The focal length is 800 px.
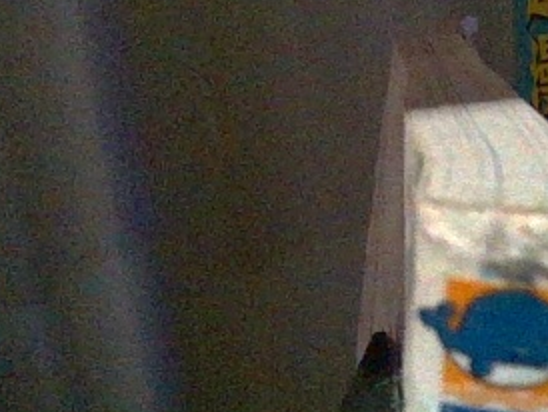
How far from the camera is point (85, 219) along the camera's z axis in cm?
43.5

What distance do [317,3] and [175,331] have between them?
200 millimetres

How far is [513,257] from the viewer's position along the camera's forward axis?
6.0 centimetres

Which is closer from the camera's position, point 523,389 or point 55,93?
point 523,389

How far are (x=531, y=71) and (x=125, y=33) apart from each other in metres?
0.222

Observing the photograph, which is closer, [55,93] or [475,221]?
[475,221]

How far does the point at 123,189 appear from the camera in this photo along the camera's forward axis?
1.420 ft

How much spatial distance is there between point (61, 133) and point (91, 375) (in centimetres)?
13.9

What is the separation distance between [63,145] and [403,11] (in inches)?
7.76

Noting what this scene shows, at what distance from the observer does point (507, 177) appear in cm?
6.3

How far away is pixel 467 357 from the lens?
0.199 feet

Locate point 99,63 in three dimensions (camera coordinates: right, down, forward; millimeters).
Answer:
(-88, -72, 413)

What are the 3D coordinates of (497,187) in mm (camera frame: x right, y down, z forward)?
(18, -2, 62)

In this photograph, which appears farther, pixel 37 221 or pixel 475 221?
pixel 37 221

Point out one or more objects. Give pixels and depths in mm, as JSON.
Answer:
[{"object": "white book", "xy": [497, 365], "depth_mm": 60}]

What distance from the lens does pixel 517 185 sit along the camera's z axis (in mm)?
62

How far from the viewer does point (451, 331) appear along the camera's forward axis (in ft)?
0.200

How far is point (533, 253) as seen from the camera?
0.060 meters
